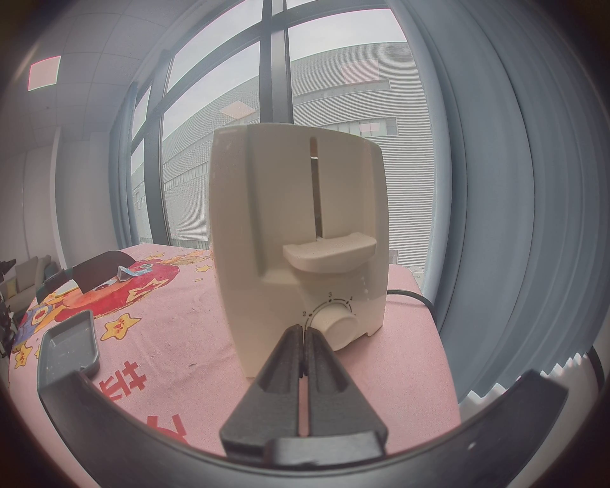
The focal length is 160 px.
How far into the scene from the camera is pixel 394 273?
24.8cm

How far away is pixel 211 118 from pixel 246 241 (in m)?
1.254

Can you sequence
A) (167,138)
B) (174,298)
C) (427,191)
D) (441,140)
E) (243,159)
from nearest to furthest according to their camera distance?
(243,159) < (174,298) < (441,140) < (427,191) < (167,138)

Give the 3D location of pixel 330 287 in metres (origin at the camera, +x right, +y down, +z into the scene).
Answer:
(0.017, 0.026, 0.099)

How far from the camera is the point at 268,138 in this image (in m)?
0.074

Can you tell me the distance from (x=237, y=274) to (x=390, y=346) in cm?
13.4

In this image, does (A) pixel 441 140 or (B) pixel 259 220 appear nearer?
(B) pixel 259 220

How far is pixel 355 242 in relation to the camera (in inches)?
3.67

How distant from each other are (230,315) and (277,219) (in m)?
0.058

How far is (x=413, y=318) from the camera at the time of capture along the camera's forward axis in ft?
0.470

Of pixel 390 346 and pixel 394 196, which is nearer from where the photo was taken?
pixel 390 346

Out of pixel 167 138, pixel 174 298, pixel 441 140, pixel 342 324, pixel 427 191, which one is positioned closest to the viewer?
pixel 342 324

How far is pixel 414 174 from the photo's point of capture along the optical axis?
0.490 metres

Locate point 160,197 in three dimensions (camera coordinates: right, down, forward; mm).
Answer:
(-1402, -459, 1283)

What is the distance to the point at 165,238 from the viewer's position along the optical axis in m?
1.369

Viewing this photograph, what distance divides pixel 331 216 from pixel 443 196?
40.0cm

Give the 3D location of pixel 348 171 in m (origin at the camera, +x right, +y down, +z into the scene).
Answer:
(0.028, -0.045, 0.095)

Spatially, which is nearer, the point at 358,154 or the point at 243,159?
the point at 243,159

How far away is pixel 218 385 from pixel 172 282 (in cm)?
24.9

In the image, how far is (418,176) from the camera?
0.484m

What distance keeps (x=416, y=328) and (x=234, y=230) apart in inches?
6.89

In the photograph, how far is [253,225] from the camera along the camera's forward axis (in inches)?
3.11

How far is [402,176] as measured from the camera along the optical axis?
1.678 ft
